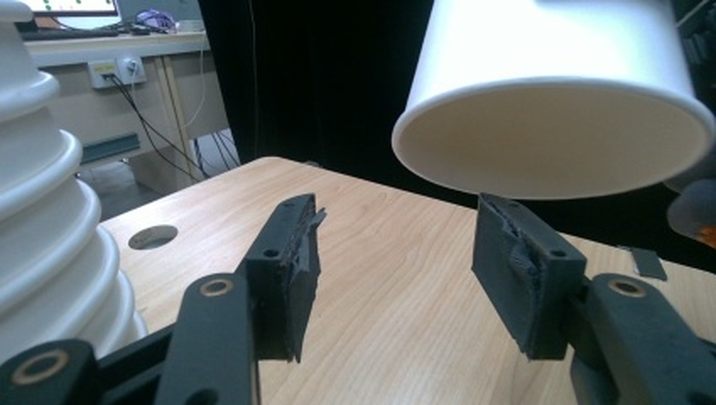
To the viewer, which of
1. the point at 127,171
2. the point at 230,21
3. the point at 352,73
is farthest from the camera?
the point at 127,171

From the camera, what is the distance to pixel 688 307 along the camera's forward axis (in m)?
0.30

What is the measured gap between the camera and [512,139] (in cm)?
12.4

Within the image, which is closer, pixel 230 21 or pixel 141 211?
pixel 141 211

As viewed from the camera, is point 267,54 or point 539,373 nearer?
point 539,373

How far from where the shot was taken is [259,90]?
1344mm

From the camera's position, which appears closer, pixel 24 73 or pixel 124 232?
pixel 24 73

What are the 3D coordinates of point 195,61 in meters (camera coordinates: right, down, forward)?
(-0.660, -0.572, 1.473)

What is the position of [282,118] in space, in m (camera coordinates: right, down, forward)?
(-0.281, -0.312, 1.363)

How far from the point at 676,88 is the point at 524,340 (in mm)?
67

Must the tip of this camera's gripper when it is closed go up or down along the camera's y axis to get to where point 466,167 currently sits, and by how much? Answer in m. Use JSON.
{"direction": "up", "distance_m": 0.021}

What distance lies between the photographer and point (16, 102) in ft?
0.21

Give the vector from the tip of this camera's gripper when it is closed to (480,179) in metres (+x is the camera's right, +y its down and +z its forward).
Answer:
(0.038, -0.016, 0.029)

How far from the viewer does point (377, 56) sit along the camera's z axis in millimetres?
1016

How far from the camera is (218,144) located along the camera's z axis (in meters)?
1.73

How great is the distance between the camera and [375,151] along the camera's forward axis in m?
1.15

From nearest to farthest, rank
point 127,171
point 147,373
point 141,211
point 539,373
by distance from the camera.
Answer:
point 147,373 → point 539,373 → point 141,211 → point 127,171

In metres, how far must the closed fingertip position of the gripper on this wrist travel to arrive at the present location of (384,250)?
0.26

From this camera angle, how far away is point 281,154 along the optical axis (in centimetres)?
144.2

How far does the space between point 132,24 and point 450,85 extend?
1.81 meters

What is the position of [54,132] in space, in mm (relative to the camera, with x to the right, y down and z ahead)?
(-64, -15, 76)

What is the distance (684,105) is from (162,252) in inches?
16.21

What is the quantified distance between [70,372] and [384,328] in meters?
0.25

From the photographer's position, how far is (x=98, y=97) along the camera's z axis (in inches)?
49.90

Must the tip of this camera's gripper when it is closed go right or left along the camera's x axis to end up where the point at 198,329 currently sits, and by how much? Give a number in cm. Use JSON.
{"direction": "left", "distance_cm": 3.5}

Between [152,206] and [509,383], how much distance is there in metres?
0.44

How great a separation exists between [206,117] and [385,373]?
1582 millimetres
